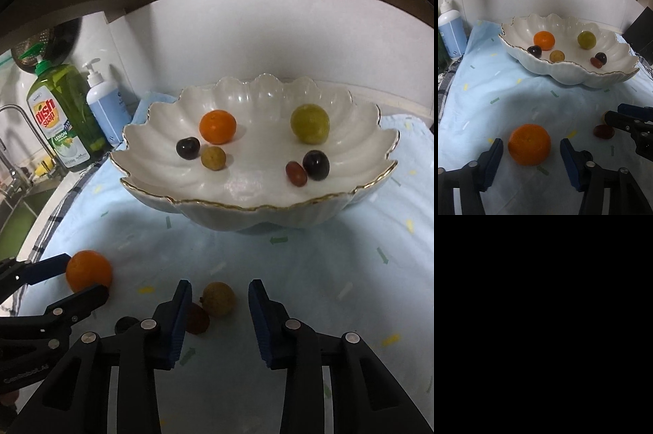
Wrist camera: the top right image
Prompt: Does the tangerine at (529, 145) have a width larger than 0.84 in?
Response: yes

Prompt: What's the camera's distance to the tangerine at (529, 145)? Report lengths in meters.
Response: approx. 0.109 m

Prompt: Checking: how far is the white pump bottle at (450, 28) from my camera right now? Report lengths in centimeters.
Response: approx. 17.5 cm

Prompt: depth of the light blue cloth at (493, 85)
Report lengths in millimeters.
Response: approx. 189 mm

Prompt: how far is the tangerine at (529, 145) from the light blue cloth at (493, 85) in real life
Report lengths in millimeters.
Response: approx. 123 mm

